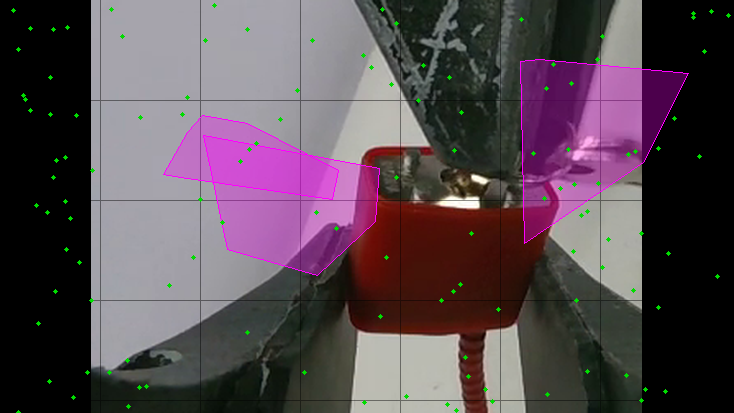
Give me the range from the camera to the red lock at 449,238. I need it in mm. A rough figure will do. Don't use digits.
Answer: one hundred eight millimetres
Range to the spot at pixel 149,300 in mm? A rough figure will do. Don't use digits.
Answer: six hundred twenty-seven millimetres
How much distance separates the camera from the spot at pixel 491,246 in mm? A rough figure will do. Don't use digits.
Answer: one hundred ten millimetres
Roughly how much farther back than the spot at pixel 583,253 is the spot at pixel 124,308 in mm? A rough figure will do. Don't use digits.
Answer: three hundred twenty-six millimetres
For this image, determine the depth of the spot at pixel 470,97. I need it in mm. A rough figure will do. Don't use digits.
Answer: eighty-nine millimetres
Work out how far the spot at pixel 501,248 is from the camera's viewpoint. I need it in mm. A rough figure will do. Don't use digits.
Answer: one hundred ten millimetres
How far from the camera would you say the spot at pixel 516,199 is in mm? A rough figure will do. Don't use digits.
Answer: one hundred six millimetres
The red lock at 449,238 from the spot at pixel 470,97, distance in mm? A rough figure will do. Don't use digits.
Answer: twenty-eight millimetres
